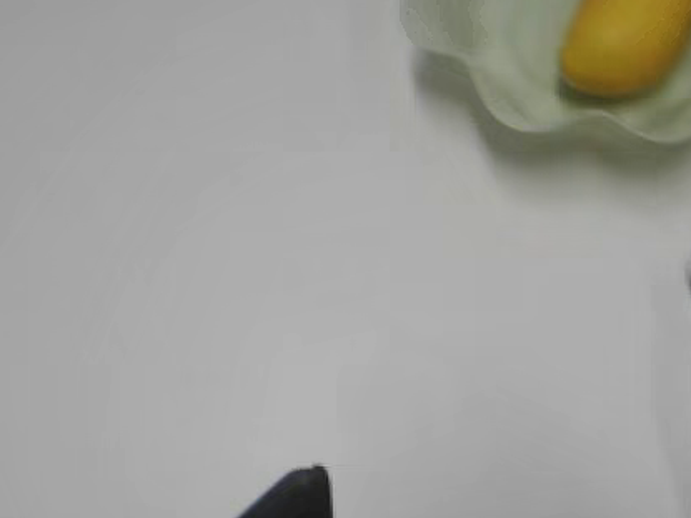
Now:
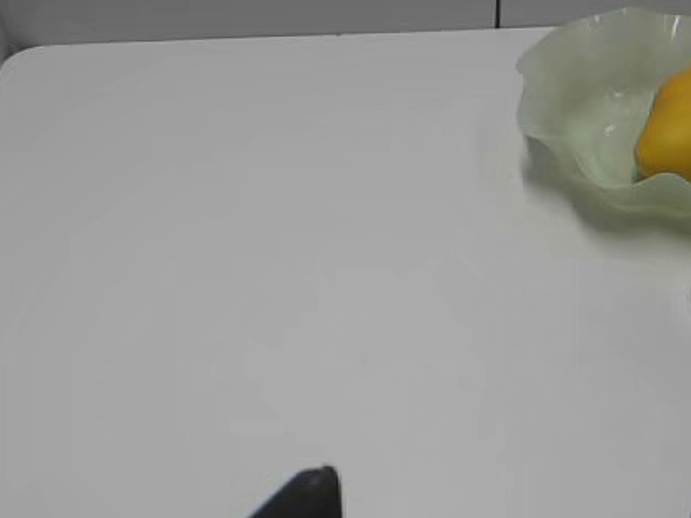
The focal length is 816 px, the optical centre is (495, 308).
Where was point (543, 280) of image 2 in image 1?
[445, 244]
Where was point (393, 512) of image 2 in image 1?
out of view
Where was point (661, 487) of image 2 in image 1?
out of view
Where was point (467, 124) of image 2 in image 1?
out of view
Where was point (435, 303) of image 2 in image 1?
[309, 286]
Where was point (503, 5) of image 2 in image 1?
out of view
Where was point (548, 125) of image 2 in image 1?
[450, 10]
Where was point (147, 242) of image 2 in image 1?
out of view
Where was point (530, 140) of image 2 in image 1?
[423, 48]
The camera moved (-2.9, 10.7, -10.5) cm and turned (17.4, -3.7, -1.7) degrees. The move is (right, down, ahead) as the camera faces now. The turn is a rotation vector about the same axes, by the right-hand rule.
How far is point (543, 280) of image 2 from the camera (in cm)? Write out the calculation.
Match in image 1: (445, 244)
Lens distortion: small
With the camera's turn undone = (445, 244) rotated by (-17.4, 3.7, 1.7) degrees = (496, 494)
Disparity in y = 494 − 280 = 214 px
Pixels from centre = 494 − 308 = 186 px
Depth = (focal length × move down − pixels from centre × move ahead) ÷ disparity = (816 × 10.7 − 186 × (-10.5)) ÷ 214 = (8731.2 − (-1953)) ÷ 214 = 10684.2 ÷ 214 = 49.9 cm
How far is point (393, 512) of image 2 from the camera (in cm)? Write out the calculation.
Match in image 1: out of view, so can't triangulate
Estimated depth ≈ 38.9 cm
